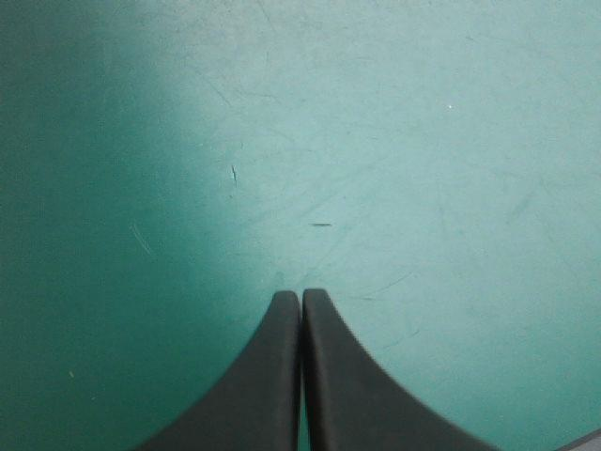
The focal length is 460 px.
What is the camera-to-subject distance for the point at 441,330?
0.212 metres

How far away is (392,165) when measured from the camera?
0.232 m

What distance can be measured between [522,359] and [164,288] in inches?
6.46

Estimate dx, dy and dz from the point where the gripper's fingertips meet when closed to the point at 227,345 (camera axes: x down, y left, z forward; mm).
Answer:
(32, 32, 86)

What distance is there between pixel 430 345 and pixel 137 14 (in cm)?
22.5

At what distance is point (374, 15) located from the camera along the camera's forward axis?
0.257 metres

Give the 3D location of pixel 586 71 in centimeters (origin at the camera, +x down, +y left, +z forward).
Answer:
(-7.0, -15.5, 25.1)

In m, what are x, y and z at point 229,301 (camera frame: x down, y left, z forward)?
(0.045, 0.031, 0.211)

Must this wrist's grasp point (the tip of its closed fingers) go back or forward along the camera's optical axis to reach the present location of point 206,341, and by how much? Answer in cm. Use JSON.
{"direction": "forward", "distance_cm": 8.6}

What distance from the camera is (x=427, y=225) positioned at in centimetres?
22.3

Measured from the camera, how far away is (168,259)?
0.707 ft

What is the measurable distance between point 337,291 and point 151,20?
0.571ft

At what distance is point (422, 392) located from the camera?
0.673ft

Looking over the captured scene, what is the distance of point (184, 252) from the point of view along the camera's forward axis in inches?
8.53

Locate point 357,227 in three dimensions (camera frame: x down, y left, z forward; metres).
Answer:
(0.012, -0.029, 0.222)

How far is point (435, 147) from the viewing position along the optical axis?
0.235 metres

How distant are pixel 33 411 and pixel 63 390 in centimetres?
1.4

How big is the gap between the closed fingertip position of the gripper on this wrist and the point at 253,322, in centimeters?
9.5

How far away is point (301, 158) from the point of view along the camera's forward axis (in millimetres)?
232

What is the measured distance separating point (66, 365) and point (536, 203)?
0.751 ft

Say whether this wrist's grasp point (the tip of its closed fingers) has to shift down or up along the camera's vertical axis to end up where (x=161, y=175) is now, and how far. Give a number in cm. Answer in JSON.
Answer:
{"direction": "up", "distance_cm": 4.5}

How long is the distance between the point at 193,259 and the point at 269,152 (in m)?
0.064
